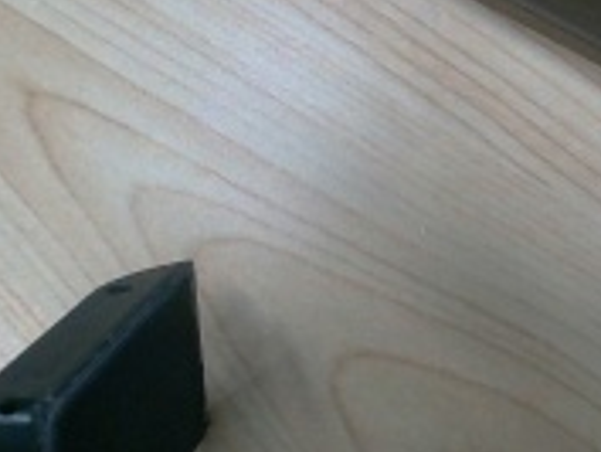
Depth estimate for the surface at (x=589, y=232), please. Report lengths in centimeters. Answer in JSON. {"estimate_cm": 11.0}
How long would a straight line from the surface at (x=324, y=365) to the surface at (x=219, y=399) be? Report lengths in centimeters. Answer in JSON. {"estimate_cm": 1.5}
i need the depth for the surface at (x=371, y=5)
Report lengths in centimeters. Answer in JSON. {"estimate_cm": 14.2}
For this image, is the surface at (x=303, y=232) less than 6 centimetres away from the camera? Answer in JSON. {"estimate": false}
What's the depth of the surface at (x=219, y=399) in this frame? Report lengths in centimeters. Answer in JSON. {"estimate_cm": 10.5}
What's the z-distance of the surface at (x=473, y=39) from the camera? Report lengths in centimeters. Answer in JSON. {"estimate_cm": 13.4}
Q: distance between the surface at (x=303, y=232) and the surface at (x=473, y=39)? Report lengths in centimeters. Answer in JSON. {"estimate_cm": 5.0}
Distance of the surface at (x=324, y=365) from the lens? Report lengths in centimeters. Answer in JSON. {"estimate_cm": 10.5}
